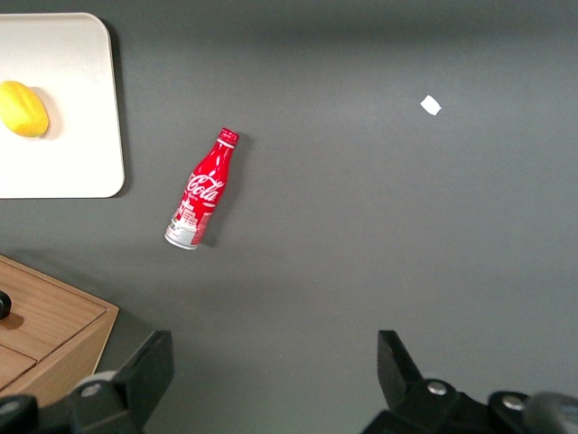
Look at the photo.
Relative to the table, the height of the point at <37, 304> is 7.2 cm.
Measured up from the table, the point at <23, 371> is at 18.3 cm.
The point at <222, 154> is 3.6 cm above the table.
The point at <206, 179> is 4.8 cm above the table.
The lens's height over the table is 54.6 cm.
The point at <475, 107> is 0.0 cm above the table.
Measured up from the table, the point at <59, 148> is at 0.0 cm.
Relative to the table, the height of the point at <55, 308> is 6.5 cm.
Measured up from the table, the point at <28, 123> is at 4.4 cm.
